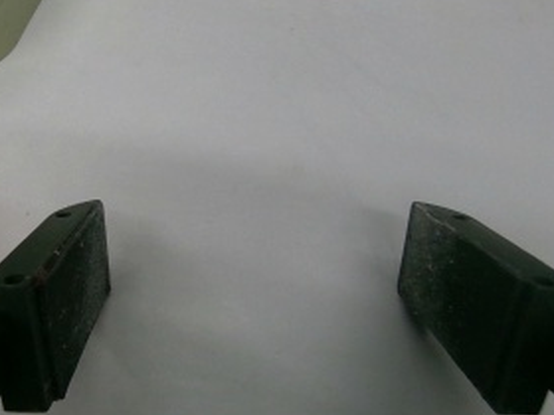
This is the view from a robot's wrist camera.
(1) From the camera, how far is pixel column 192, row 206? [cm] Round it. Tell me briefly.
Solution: Roughly 11 centimetres from the viewpoint.
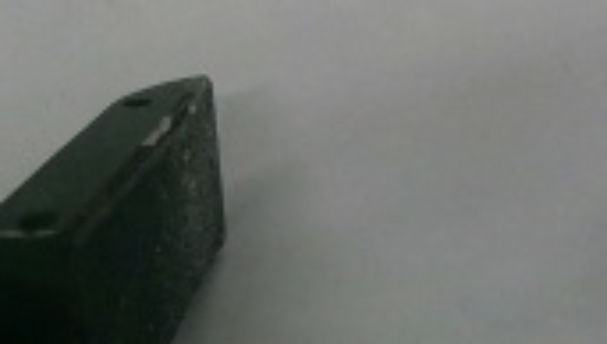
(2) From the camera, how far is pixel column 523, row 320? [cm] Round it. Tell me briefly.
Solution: Roughly 10 centimetres from the viewpoint.
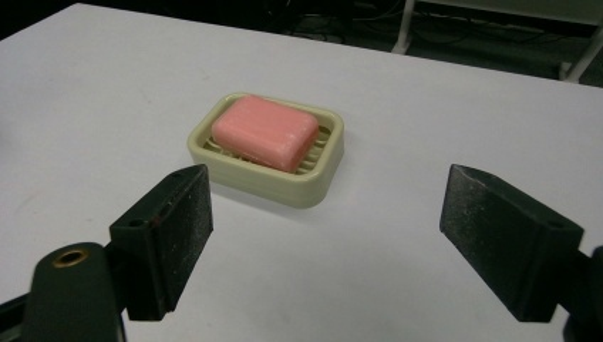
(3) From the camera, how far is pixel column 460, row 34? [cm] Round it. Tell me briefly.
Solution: Roughly 167 centimetres from the viewpoint.
